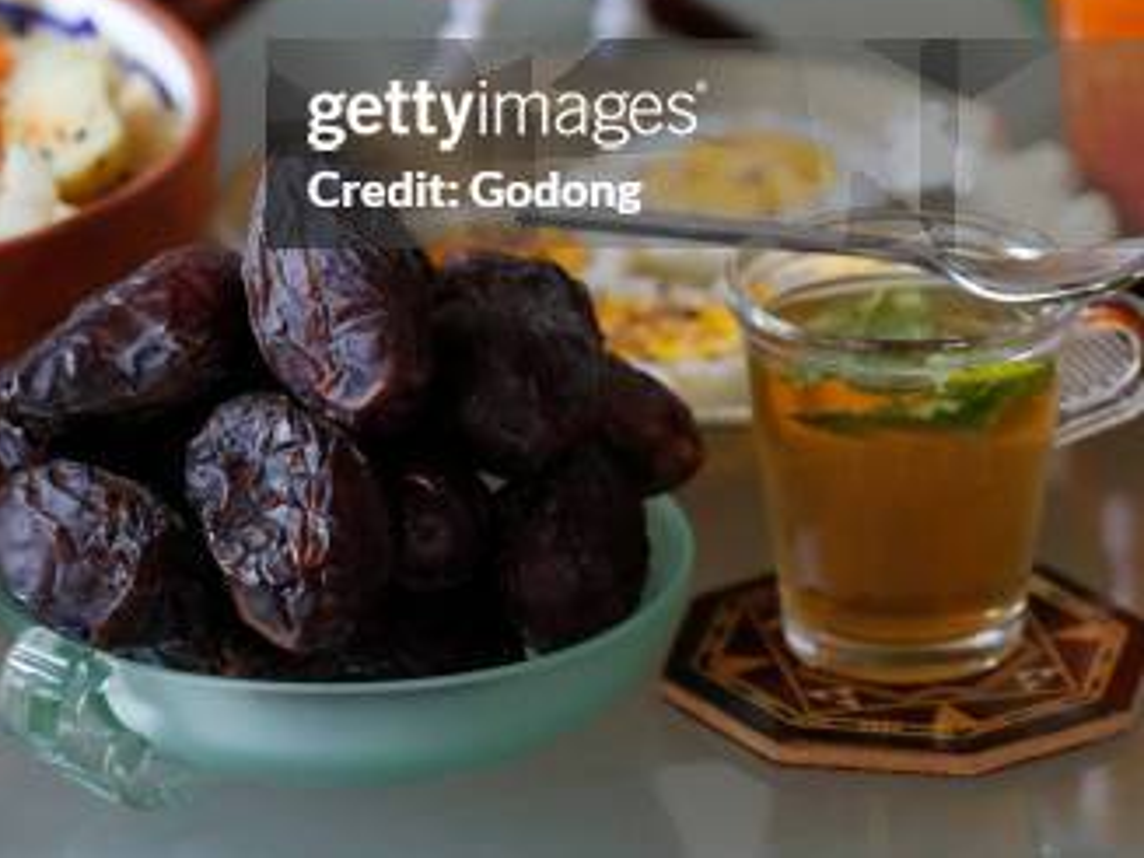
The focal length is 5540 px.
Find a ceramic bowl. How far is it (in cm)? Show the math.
Location: (320, 719)
Edge pixels: (12, 733), (662, 656)
Size in the image = √((662 − 12)² + (733 − 656)²) = 655 px
True size ≈ 11.2 cm
Distance = focal length × true size ÷ size in the image = 5540 × 11.2 ÷ 655 = 94.7 cm
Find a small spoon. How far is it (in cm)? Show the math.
Location: (904, 246)
Edge pixels: (519, 218), (1142, 274)
Size in the image = √((1142 − 519)² + (274 − 218)²) = 626 px
True size ≈ 11.1 cm
Distance = focal length × true size ÷ size in the image = 5540 × 11.1 ÷ 626 = 98.2 cm
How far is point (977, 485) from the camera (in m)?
0.980
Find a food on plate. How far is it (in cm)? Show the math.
Location: (334, 481)
Edge pixels: (5, 481), (697, 460)
Size in the image = √((697 − 5)² + (481 − 460)²) = 692 px
True size ≈ 11.9 cm
Distance = focal length × true size ÷ size in the image = 5540 × 11.9 ÷ 692 = 95.3 cm
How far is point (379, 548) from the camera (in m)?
0.931
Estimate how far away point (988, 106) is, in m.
1.008
